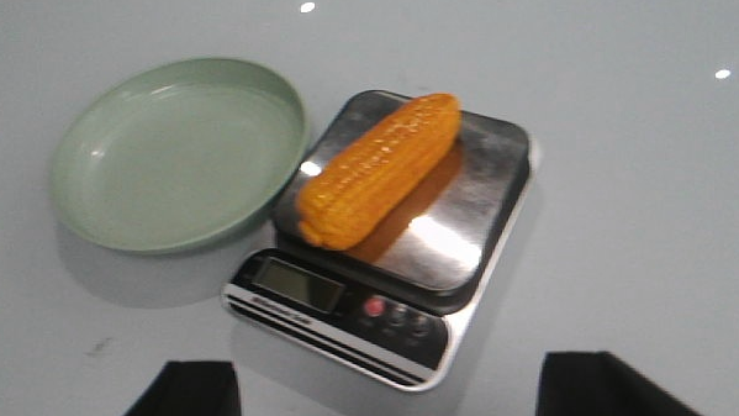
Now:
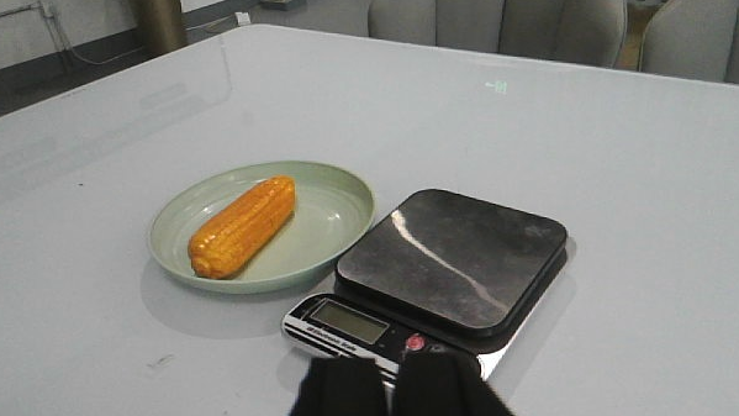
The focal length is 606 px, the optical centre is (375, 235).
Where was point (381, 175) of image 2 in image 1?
[313, 60]
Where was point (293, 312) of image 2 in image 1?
[234, 280]
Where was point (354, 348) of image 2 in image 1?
[308, 321]
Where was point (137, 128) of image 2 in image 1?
[11, 18]
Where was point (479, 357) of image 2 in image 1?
[445, 318]
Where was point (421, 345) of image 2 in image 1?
[381, 309]
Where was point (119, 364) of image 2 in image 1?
[54, 357]
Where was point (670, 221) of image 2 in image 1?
[642, 92]
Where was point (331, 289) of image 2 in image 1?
[272, 242]
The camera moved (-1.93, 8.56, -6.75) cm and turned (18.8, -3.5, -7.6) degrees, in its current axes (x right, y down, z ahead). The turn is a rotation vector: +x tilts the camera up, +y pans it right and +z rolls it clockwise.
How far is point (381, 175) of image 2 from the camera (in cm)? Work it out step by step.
Same point in image 1: (313, 60)
Lens distortion: small
Corrected for the turn = (313, 60) rotated by (-18.8, 3.5, 7.6) degrees = (362, 259)
Disparity in y = 259 - 175 = 84 px
Pixels from centre = 259 - 235 = 24 px
Depth = (focal length × move down - pixels from centre × move ahead) / disparity = (606 × 8.56 - 24 × (-6.75)) / 84 = (5187.36 - (-162)) / 84 = 5349.36 / 84 = 63.7 cm
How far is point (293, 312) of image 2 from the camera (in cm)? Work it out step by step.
Same point in image 1: (234, 280)
Lens distortion: small
Corrected for the turn = (234, 280) rotated by (-18.8, 3.5, 7.6) degrees = (245, 471)
Disparity in y = 471 - 312 = 159 px
Pixels from centre = 471 - 235 = 236 px
Depth = (focal length × move down - pixels from centre × move ahead) / disparity = (606 × 8.56 - 236 × (-6.75)) / 159 = (5187.36 - (-1593)) / 159 = 6780.36 / 159 = 42.6 cm
